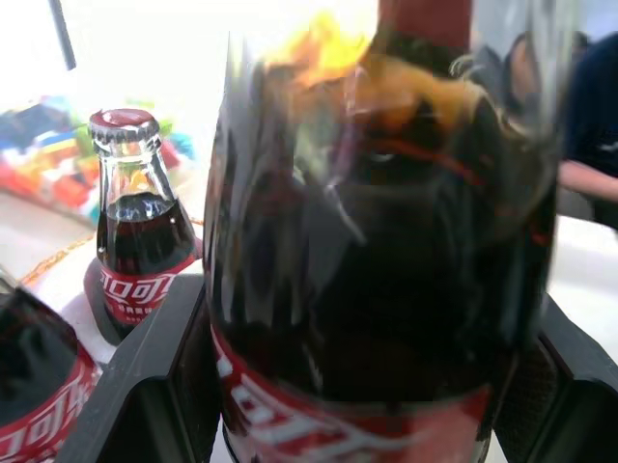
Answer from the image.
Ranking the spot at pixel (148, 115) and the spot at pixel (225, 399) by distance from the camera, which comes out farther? The spot at pixel (148, 115)
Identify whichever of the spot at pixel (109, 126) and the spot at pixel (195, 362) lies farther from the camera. The spot at pixel (109, 126)
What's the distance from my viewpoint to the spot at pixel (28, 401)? 13.7 centimetres
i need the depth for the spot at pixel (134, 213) 18.8 centimetres
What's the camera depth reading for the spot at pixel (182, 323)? 6.4 centimetres
